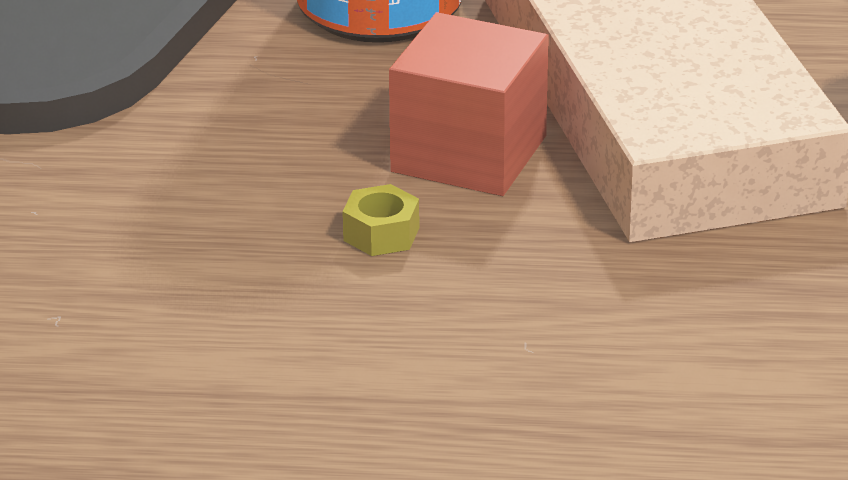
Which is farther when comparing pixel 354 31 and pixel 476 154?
pixel 354 31

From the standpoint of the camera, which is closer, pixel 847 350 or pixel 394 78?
pixel 847 350

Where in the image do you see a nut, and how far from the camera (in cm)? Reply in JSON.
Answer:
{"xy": [381, 220], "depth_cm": 76.5}

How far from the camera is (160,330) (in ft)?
2.427

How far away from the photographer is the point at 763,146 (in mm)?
766

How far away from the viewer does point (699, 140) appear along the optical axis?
76.7cm

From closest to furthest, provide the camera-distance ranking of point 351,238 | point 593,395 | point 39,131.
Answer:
point 593,395 → point 351,238 → point 39,131

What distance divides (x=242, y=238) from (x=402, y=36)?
116 mm

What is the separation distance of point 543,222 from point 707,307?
60 mm

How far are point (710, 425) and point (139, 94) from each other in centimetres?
22.7

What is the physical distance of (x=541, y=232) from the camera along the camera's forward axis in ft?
2.551

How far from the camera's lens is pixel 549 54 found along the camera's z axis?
822mm

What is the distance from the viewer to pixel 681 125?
77.3cm

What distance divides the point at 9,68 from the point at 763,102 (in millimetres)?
234

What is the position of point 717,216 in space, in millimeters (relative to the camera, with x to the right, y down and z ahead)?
(82, -7, 775)

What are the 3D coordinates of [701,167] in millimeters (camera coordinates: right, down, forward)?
(77, -20, 764)

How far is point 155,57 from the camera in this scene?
84.0 centimetres

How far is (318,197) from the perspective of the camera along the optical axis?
79.3 centimetres
